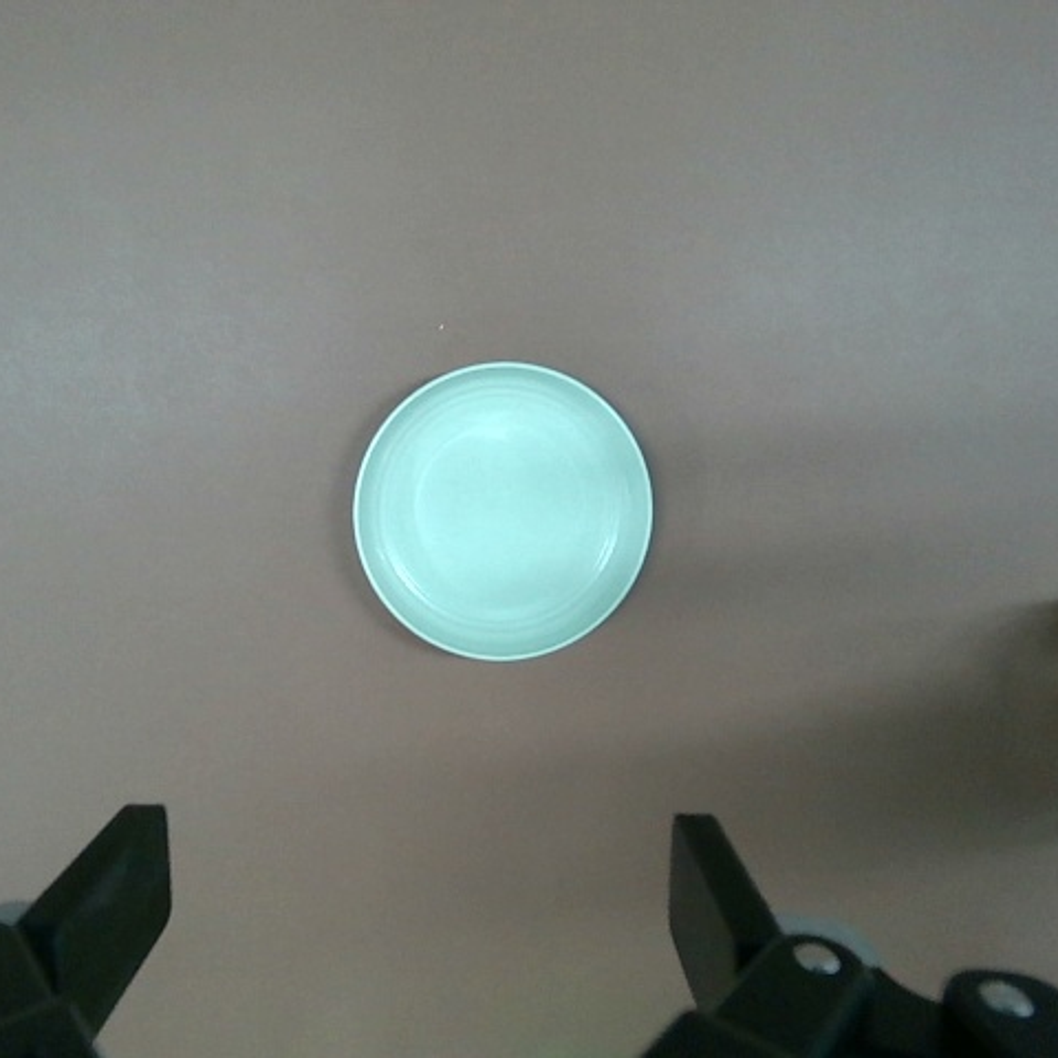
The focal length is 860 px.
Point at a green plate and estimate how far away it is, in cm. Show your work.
Position in the image: (503, 497)
Edge pixels: (355, 512), (651, 512)
Size in pixels = 651 - 355 = 296 px
Physical size ≈ 18.2 cm
Depth = focal length × physical size / size in pixels = 860 × 18.2 / 296 = 52.9 cm
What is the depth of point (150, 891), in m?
0.134
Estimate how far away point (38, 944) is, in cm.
10.6
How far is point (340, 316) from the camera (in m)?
0.521
